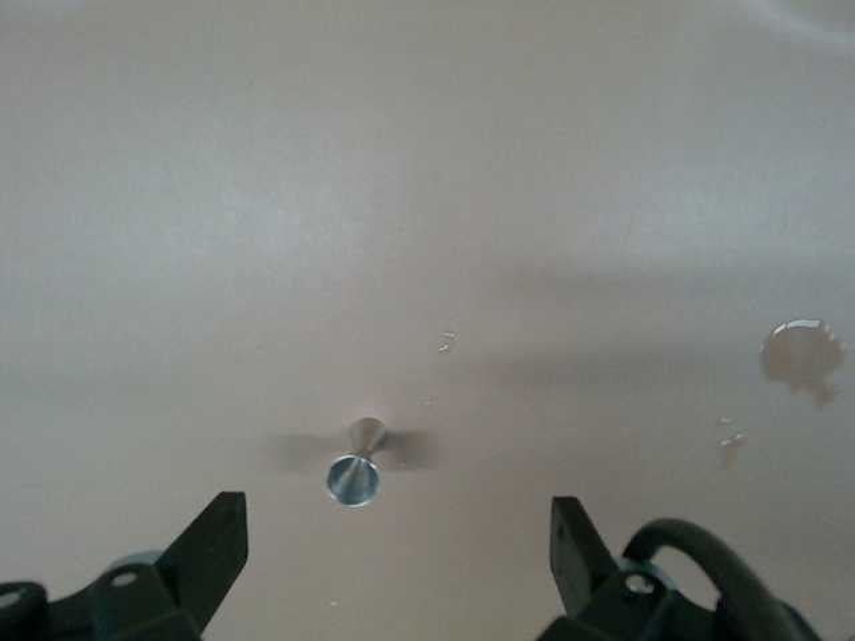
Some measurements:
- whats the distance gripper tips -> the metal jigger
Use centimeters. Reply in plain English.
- Straight-line range from the fingertips to the metal jigger: 32.8 cm.
